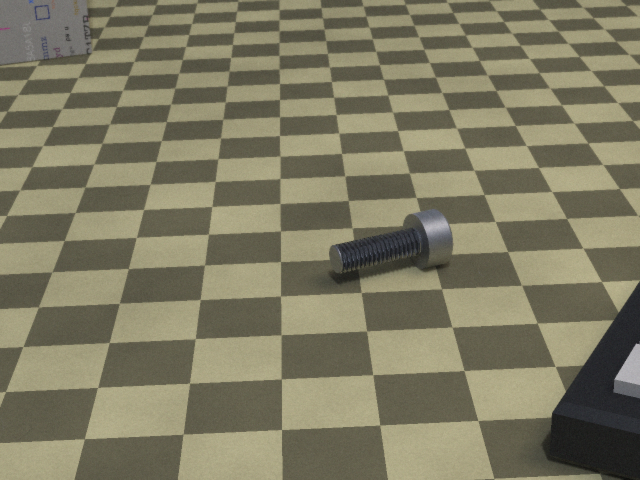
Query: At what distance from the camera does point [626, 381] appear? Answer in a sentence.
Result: From where the picture was taken, point [626, 381] is about 24.1 centimetres away.
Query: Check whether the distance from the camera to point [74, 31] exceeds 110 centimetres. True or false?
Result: false
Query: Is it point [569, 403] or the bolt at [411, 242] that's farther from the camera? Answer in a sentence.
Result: Of point [569, 403] and the bolt at [411, 242], the more distant from the viewpoint is the bolt at [411, 242].
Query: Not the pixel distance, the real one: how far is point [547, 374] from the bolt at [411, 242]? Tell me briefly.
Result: Straight-line distance, point [547, 374] to the bolt at [411, 242]: 6.2 centimetres.
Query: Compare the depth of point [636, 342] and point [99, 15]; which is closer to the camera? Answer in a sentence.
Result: Between point [636, 342] and point [99, 15], the one closer to the camera is point [636, 342].
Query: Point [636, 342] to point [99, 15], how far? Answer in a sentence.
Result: In the real scene, point [636, 342] and point [99, 15] are separated by 41.3 centimetres, point to point.
